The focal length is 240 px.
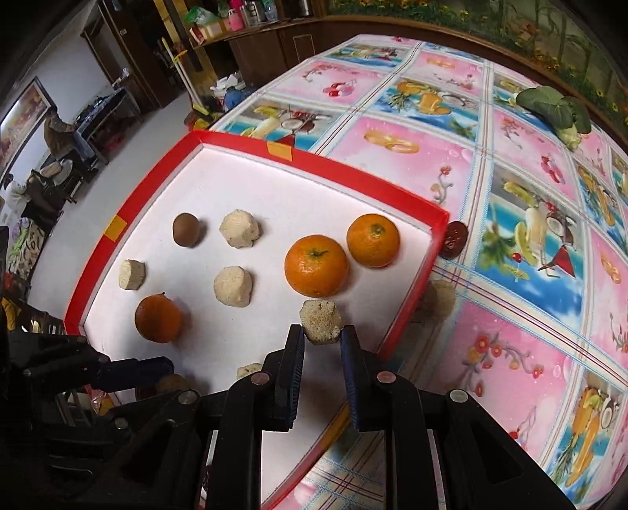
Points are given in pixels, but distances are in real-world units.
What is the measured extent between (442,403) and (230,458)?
6.8 centimetres

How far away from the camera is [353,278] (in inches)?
6.01

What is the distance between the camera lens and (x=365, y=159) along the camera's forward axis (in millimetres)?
193

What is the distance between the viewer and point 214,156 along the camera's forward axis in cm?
22.1

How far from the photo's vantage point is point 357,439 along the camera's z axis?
0.372 feet

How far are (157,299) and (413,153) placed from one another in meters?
0.236

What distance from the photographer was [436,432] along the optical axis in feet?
0.200

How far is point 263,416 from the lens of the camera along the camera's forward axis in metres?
0.065

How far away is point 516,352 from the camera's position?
11.4cm

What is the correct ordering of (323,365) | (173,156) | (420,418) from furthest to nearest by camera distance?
(173,156), (323,365), (420,418)

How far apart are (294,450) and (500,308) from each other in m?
0.160

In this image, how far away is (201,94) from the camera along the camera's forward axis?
1.435 metres

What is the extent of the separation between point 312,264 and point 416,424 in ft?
0.293

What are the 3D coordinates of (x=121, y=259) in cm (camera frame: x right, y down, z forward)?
(-20.3, -1.1, 18.5)

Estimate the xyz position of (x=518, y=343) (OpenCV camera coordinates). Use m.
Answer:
(0.135, 0.051, 0.116)

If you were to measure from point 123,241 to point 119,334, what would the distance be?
0.099 metres

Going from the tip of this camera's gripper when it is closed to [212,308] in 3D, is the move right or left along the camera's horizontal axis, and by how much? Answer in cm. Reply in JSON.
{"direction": "left", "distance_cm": 7.5}

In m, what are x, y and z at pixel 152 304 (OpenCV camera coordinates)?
(-0.107, 0.022, 0.127)

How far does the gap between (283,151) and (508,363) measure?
0.226 meters

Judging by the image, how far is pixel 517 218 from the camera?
0.493 feet

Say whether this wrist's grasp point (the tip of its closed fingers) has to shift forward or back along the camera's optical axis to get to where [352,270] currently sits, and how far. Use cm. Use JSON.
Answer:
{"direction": "forward", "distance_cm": 2.5}

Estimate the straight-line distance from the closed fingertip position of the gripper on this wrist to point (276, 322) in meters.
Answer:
0.031

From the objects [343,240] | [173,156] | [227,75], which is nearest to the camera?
[343,240]

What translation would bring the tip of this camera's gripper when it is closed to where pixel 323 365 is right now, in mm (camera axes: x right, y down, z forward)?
(1, 19, 3)

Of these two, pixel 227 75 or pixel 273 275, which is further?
pixel 227 75

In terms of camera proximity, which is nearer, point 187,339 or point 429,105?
point 187,339

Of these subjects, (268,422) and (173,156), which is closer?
(268,422)
